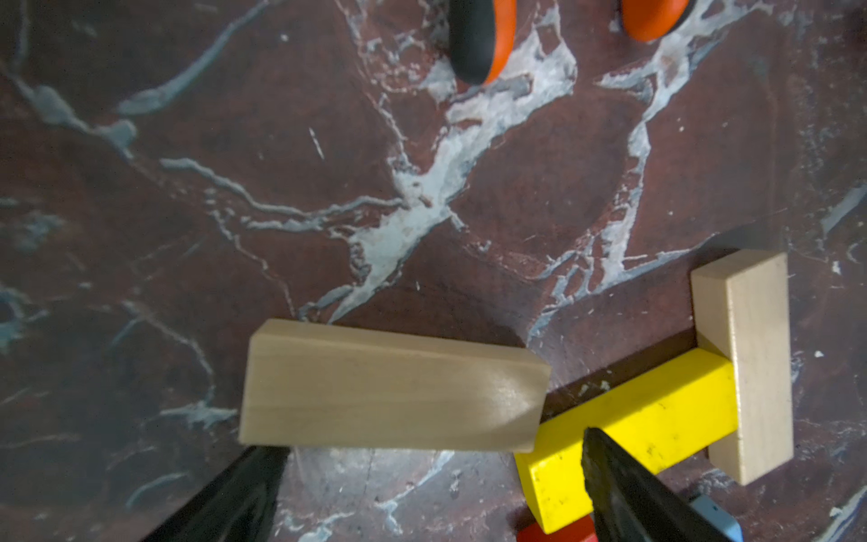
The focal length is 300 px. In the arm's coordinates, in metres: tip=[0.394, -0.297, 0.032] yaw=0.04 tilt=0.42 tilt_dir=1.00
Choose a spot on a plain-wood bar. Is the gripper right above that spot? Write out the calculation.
Plain-wood bar: pixel (394, 389)
Where the gripper would land: (433, 442)
Gap right in the picture ≈ -0.012 m
Gap up in the picture ≈ 0.019 m
Picture right, in the arm's axes = (cos(yaw), sin(yaw)) = (cos(0.04), sin(0.04)) = (0.999, 0.040)
Picture up, in the arm's axes = (-sin(yaw), cos(yaw)) = (-0.040, 0.999)
Move = gap right × picture right + gap up × picture up = -0.012 × (0.999, 0.040) + 0.019 × (-0.040, 0.999) = (-0.013, 0.019) m
New position = tip + move = (0.394, -0.297) + (-0.013, 0.019) = (0.381, -0.278) m
Length of the move = √((-0.013)² + 0.019²) = 0.023 m
Lined up (within 0.02 m)? 0.023 ≥ 0.02, so no
